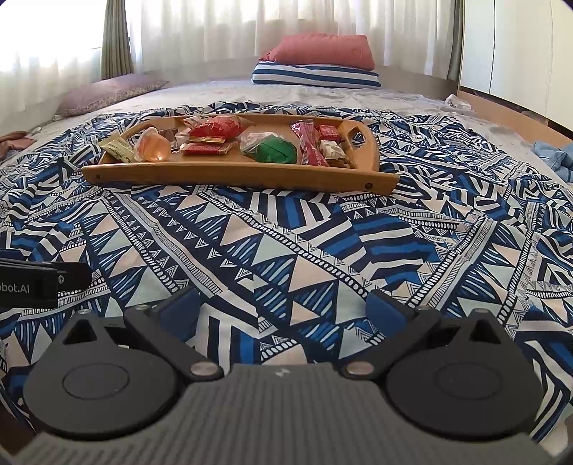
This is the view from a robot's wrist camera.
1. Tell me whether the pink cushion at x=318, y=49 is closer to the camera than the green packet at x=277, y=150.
No.
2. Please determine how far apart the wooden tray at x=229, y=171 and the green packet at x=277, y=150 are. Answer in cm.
6.0 centimetres.
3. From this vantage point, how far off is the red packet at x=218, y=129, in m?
0.340 metres.
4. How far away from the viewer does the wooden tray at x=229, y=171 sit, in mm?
262 millimetres.
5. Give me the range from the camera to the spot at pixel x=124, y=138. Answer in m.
0.339 metres.
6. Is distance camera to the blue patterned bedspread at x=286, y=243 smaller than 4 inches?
No.
